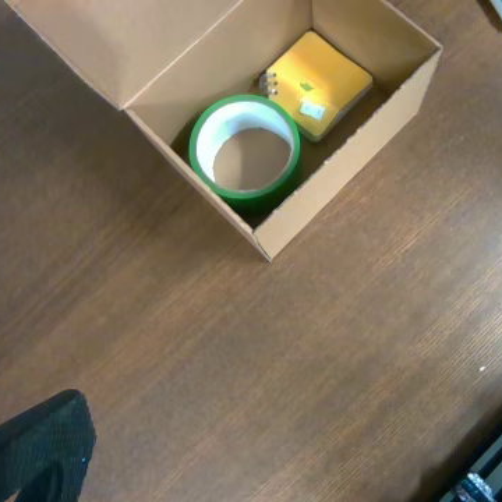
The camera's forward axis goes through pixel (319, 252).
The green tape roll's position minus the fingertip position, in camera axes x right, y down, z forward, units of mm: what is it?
(-59, -153, 290)
